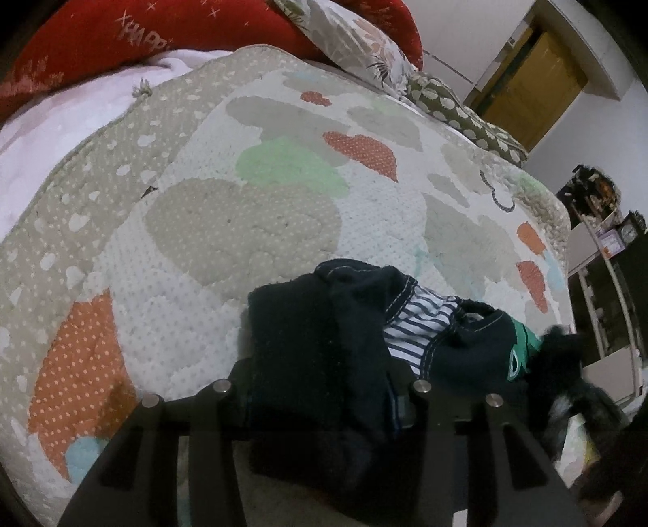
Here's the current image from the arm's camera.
Tell me how far into the scene the cloud-print quilt seen at (243, 227) sits, measured from the camera. Answer: 0.145 m
Tell me how far into the scene the dark pants seen at (324, 345) sits, measured from the camera. Answer: 0.095 m
Tell me how far into the scene the spot at pixel (241, 161) sits, measured from the camera. Answer: 0.175 m
Tell me how far into the scene the spot at pixel (530, 258) sits, measured from the camera. Answer: 0.294 m
Tell me how far into the scene the spot at pixel (469, 188) sits, measured from the camera. Answer: 0.320 m
Tell me how far into the scene the spot at pixel (202, 264) sits, measured from the camera. Answer: 0.123 m
depth from camera for the spot at pixel (156, 206) Answer: 0.129 m
Which is the far one, the spot at pixel (217, 402) or the spot at pixel (252, 213)? Answer: The spot at pixel (252, 213)
